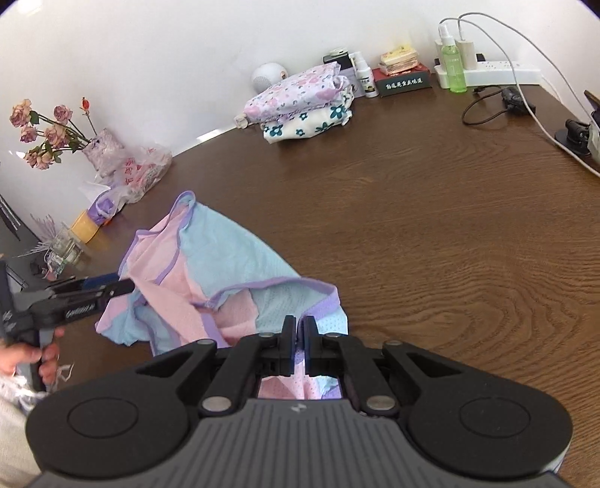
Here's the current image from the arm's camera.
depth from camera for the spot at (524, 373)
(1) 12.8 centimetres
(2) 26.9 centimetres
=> (1) 12.8 centimetres
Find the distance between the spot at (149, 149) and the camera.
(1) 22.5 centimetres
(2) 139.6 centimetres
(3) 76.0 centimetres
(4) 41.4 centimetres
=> (3) 76.0 centimetres
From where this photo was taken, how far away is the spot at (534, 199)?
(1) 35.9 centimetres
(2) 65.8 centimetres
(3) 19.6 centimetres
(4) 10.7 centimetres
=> (3) 19.6 centimetres
